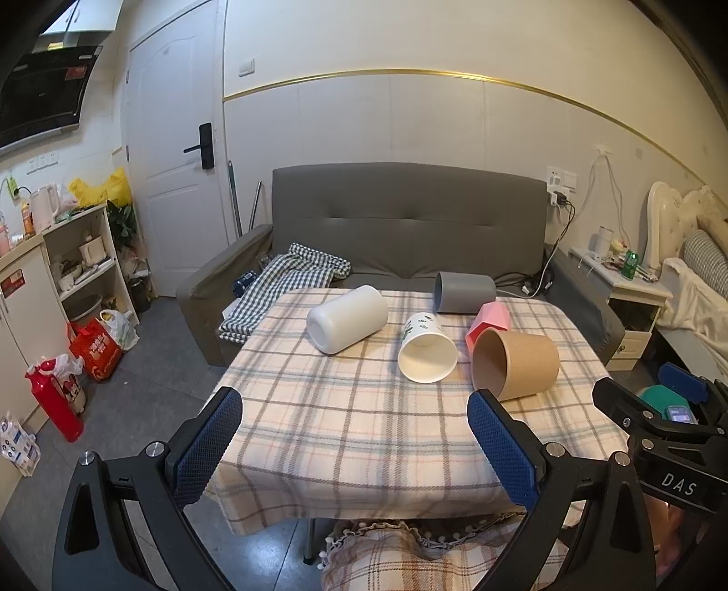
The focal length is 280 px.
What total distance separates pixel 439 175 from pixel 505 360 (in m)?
0.856

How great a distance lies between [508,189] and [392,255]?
54.8cm

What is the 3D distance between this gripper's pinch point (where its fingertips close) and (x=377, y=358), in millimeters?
254

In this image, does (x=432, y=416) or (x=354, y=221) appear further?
(x=354, y=221)

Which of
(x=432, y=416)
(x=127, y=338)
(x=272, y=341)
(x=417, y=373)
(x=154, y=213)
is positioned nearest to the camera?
(x=432, y=416)

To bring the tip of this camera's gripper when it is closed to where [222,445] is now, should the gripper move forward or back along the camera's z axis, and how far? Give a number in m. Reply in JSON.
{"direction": "back", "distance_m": 0.045}

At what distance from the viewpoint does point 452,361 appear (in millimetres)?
323

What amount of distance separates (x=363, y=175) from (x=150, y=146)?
1.371m

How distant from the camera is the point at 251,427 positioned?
0.912ft

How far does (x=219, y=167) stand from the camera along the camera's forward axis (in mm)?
1170

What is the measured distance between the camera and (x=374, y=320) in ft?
1.299

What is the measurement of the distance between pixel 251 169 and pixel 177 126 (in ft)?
1.996

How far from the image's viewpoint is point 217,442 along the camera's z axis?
0.270 ft

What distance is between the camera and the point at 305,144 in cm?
105.5

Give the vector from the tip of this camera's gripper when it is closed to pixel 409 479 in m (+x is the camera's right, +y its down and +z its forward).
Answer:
(0.051, 0.121, 0.093)

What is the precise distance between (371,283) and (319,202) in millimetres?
396

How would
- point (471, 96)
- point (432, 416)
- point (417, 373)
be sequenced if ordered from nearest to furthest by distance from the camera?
point (432, 416)
point (417, 373)
point (471, 96)

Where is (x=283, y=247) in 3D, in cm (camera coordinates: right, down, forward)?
(-30.5, -27.6, 116.5)

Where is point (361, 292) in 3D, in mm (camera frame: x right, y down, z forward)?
(11, -28, 403)

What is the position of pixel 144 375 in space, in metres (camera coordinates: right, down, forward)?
(-1.002, 0.303, 1.036)

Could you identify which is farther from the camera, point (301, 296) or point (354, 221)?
point (354, 221)

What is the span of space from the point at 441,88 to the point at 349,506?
4.264ft

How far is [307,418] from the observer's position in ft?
0.961

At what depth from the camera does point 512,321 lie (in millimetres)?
446

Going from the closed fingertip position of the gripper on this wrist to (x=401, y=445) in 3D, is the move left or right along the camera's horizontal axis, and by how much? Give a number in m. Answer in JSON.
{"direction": "right", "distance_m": 0.049}

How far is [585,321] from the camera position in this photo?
2.145 ft

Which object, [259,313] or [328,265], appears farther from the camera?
[328,265]
